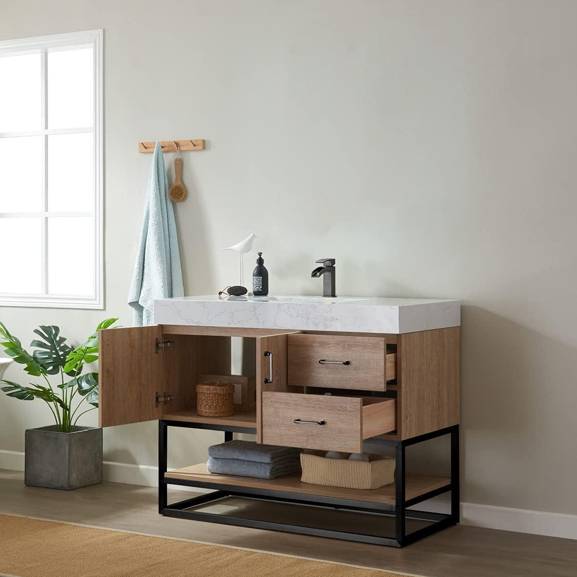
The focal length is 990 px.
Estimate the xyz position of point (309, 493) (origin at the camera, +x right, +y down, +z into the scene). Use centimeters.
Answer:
(8, 74, 357)

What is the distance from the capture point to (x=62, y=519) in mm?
3916

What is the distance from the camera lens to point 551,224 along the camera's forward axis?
3.71 meters

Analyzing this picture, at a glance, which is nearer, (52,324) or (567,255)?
(567,255)

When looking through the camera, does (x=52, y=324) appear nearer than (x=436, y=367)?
No

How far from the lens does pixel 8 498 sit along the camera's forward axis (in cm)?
431

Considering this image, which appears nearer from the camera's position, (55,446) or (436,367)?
(436,367)

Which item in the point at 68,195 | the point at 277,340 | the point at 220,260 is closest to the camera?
the point at 277,340

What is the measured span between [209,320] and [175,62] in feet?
4.38

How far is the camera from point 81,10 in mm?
4693

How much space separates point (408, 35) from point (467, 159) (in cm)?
56

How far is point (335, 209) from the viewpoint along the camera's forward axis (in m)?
4.12

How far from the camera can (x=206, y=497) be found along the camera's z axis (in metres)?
4.16

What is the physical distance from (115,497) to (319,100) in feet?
6.28

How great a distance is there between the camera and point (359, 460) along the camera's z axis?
3.69 metres

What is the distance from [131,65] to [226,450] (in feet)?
6.11

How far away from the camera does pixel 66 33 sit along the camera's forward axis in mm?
4724

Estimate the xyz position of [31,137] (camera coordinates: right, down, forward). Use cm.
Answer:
(-148, -87, 566)

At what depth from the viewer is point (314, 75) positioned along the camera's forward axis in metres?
4.14

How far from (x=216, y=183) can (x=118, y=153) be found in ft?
1.82

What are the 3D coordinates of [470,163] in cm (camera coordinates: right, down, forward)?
(70, -48, 384)

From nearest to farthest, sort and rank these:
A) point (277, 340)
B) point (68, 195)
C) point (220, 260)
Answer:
1. point (277, 340)
2. point (220, 260)
3. point (68, 195)

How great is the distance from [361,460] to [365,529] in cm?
30
